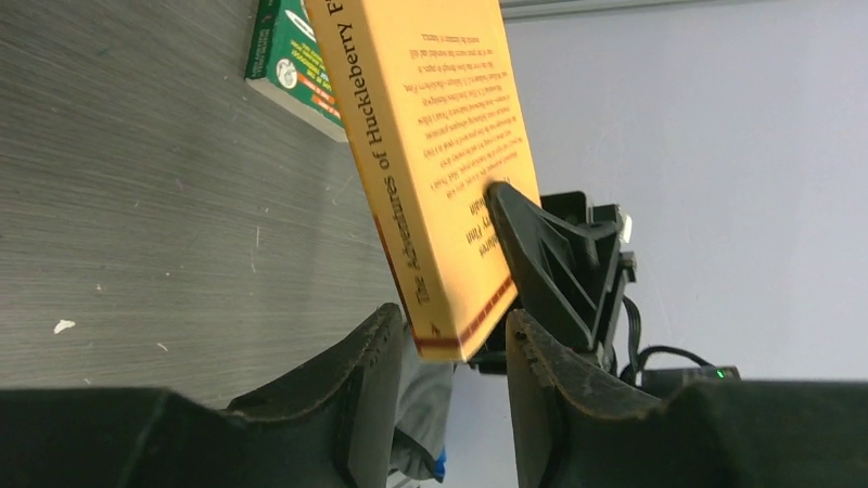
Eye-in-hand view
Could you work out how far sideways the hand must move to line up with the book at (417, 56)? left by 1.0 centimeters
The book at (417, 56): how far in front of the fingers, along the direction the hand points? about 5.7 centimeters
